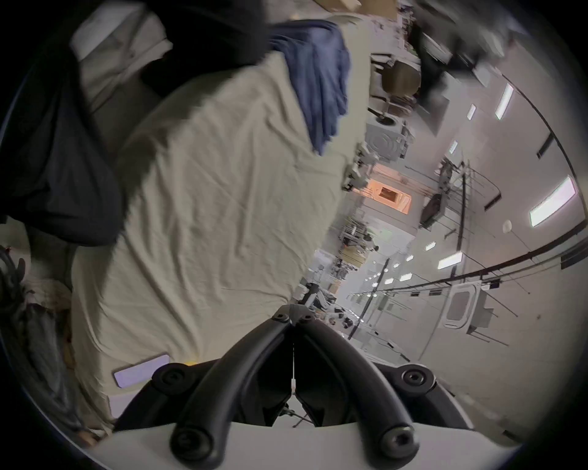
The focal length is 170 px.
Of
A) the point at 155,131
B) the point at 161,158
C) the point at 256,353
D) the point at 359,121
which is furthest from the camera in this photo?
the point at 359,121

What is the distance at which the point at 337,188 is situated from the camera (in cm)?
81.0

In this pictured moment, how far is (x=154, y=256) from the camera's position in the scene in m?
0.195

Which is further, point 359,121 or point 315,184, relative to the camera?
point 359,121

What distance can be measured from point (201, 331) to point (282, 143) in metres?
0.483

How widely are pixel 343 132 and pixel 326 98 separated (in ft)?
0.781

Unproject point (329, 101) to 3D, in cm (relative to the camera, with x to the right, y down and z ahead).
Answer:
(9.0, -33.6, 34.7)

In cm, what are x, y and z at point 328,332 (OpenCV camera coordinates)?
(1.6, 4.7, 7.5)

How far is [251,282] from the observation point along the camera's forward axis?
0.496 meters

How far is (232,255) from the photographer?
36.2 centimetres

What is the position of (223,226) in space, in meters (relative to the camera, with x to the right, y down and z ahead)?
(-0.128, -0.016, 0.300)

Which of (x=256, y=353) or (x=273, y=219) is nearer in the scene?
(x=256, y=353)

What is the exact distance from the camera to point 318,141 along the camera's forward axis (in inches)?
16.54

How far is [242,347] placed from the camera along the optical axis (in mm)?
65

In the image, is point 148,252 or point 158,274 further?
point 158,274

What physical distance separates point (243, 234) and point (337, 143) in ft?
1.459

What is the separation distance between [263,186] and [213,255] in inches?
6.66

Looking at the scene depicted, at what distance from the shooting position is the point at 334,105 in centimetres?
38.2

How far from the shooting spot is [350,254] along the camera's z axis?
6.644m

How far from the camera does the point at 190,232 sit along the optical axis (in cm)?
24.0

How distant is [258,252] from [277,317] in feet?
1.218

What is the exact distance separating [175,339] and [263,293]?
0.363 meters

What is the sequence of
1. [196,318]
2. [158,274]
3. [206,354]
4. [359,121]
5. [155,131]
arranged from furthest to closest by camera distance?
1. [359,121]
2. [206,354]
3. [196,318]
4. [158,274]
5. [155,131]
